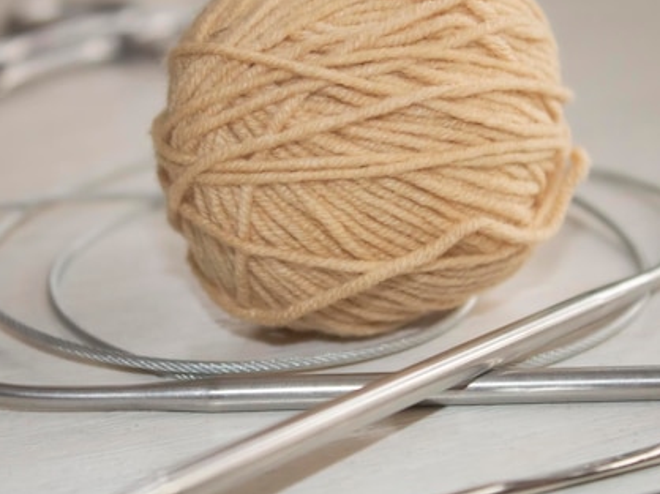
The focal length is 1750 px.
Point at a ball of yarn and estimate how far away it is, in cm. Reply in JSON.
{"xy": [365, 138], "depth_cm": 29.1}
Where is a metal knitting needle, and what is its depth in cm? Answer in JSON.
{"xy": [386, 395], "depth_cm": 28.2}
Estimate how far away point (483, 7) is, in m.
0.296
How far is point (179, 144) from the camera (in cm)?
30.2
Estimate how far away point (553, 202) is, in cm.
31.3
